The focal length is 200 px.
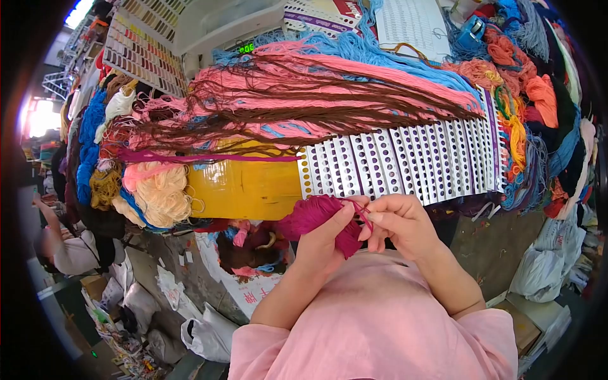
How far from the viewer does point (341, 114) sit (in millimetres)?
325

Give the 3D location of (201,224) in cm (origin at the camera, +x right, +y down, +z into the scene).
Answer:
(-35.7, 12.0, 52.9)

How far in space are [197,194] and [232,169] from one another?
0.122 meters

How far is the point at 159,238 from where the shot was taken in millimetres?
1159

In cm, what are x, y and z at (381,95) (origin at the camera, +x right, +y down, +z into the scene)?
(11.6, -15.7, 30.0)

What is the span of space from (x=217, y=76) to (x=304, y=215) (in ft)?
1.111

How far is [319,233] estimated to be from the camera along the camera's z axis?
213 mm

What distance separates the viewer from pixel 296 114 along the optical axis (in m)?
0.341

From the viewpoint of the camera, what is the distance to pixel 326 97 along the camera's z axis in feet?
1.077

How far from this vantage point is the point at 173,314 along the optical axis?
1.152m

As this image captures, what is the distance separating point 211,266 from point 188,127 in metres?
1.039

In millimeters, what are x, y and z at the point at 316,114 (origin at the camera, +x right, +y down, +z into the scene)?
(2, -128, 334)

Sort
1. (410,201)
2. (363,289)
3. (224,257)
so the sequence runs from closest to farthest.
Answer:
(410,201), (363,289), (224,257)

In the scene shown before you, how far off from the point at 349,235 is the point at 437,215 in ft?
0.836

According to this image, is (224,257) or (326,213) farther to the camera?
(224,257)

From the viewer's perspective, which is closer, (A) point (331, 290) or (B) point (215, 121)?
(A) point (331, 290)

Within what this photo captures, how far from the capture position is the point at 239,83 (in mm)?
331

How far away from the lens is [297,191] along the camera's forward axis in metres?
0.400

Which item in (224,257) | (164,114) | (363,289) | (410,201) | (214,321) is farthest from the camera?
(214,321)

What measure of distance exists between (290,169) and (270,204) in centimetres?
8.9

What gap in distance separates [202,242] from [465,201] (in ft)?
4.347

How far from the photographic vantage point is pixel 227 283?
3.492ft
